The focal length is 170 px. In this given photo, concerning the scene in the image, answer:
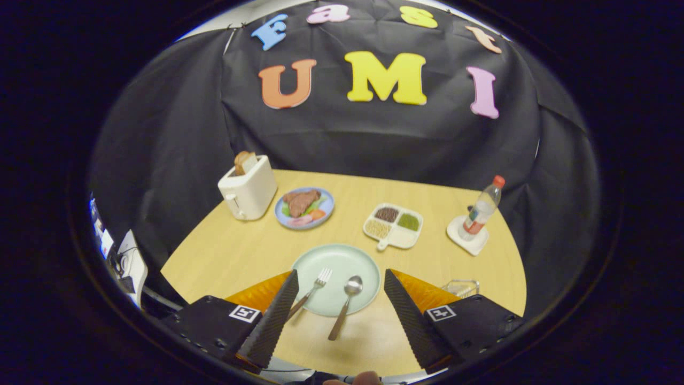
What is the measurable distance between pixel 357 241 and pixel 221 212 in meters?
0.504

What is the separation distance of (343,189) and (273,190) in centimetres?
26.6

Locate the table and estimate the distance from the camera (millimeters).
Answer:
(235, 251), 385 millimeters

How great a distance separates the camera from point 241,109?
0.661 m

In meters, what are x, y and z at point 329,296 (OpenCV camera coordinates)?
(-0.037, 0.241, 0.301)

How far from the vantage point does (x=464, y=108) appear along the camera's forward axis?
0.527 m

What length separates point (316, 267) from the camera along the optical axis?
14.34 inches

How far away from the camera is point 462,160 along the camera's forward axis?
701 millimetres

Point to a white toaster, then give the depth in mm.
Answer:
(247,188), 415 mm

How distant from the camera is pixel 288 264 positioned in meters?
0.376

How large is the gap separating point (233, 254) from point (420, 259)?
0.504 metres

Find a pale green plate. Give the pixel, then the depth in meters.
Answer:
(342, 258), 0.389 meters

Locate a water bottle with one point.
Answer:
(482,209)

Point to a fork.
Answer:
(317,284)

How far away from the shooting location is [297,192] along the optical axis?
591 mm

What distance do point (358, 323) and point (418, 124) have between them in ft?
2.665

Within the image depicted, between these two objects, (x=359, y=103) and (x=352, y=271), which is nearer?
(x=352, y=271)

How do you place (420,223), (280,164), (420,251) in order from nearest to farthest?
(420,251) < (420,223) < (280,164)

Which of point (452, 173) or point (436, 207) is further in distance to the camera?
point (452, 173)

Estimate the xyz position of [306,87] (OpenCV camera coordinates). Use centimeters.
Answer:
(-18.1, -55.7, 60.5)

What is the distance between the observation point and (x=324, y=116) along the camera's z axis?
0.693 metres

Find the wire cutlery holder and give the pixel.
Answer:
[461, 287]

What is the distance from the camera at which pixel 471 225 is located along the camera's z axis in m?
0.380
